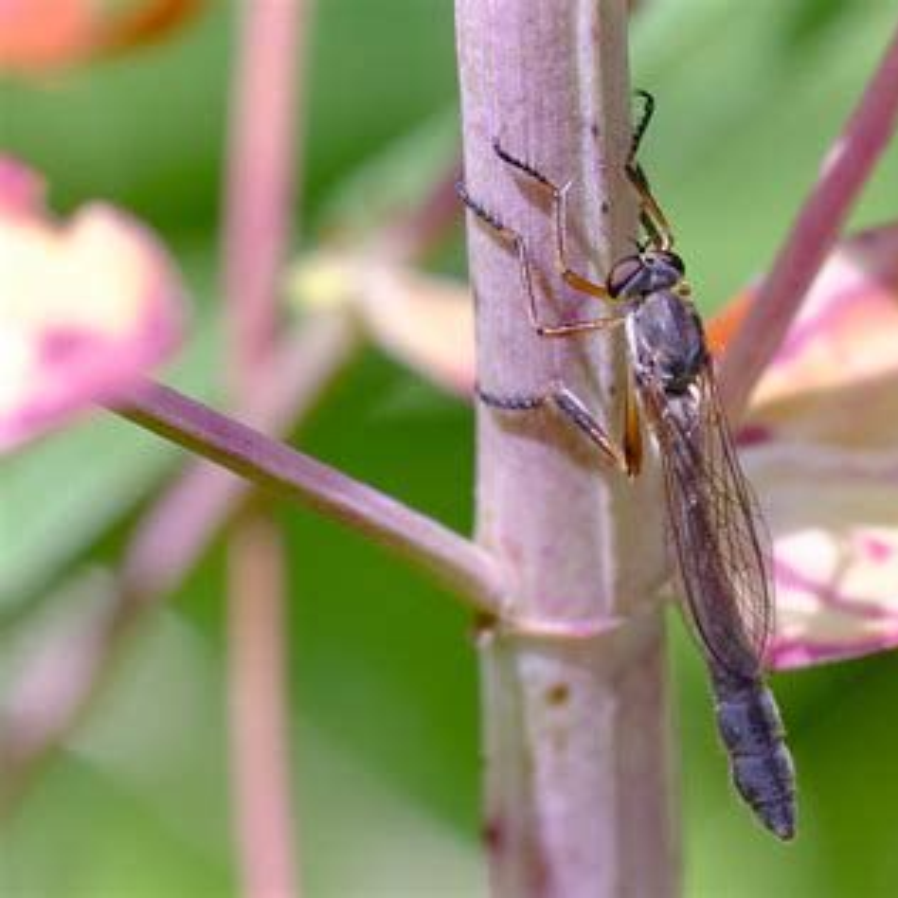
<question>Compute the norm of the vector from the robber fly located at (691, 473) to the thin branch located at (316, 490).</question>
<answer>Roughly 0.012 m</answer>
<question>How far does the camera sit from the thin branch located at (316, 490)?</question>
<answer>Roughly 0.066 m</answer>
<question>What's the z-distance of the robber fly from the camera?</question>
<answer>Roughly 0.075 m</answer>
<question>At what distance from the camera does the surface at (586, 592) appear?</question>
<answer>Roughly 0.069 m</answer>
